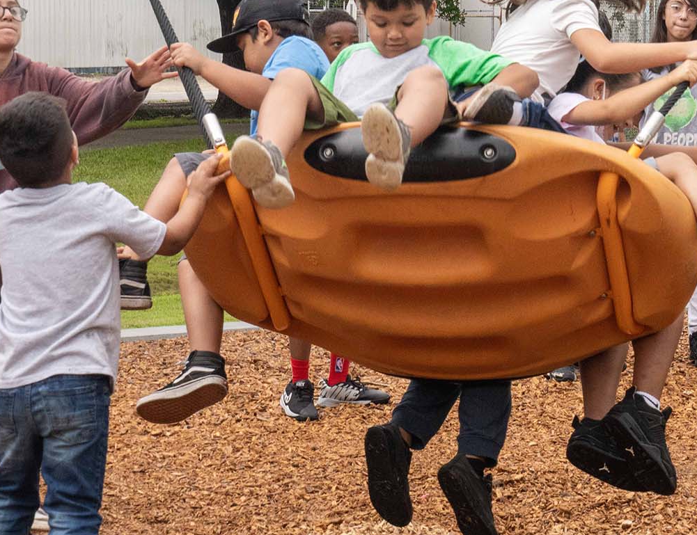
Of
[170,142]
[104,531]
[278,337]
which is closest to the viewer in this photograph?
[104,531]

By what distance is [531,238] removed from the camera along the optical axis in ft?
12.5

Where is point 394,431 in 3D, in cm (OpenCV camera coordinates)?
(12, 41, 413)

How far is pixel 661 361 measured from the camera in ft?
14.5

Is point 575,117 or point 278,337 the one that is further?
point 278,337

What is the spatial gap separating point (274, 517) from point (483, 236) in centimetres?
196

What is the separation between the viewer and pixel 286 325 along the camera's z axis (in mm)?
4406

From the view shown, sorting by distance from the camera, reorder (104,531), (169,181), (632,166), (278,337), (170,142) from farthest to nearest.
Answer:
(170,142)
(278,337)
(104,531)
(169,181)
(632,166)

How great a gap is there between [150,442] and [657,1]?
1067 cm

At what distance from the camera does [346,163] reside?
3805 millimetres

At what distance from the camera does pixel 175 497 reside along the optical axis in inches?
227

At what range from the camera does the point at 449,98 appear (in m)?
3.81

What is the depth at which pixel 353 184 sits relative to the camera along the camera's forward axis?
12.6 ft

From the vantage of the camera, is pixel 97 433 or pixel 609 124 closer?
pixel 97 433

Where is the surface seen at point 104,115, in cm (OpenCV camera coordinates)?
(-75, -47, 511)

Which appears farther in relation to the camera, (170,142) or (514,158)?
(170,142)

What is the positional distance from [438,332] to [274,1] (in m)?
1.63

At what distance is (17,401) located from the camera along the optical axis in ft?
13.0

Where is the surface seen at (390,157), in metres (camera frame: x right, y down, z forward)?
(0.09, -0.24, 3.56)

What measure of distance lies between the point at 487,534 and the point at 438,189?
0.88 metres

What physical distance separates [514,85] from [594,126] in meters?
0.70

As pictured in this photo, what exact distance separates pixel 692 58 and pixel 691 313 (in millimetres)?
3933

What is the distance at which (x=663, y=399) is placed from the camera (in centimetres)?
705
